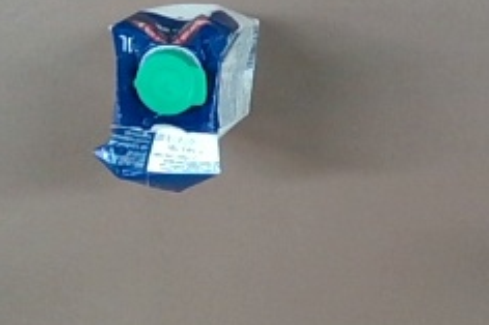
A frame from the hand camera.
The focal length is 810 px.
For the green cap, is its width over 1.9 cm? yes
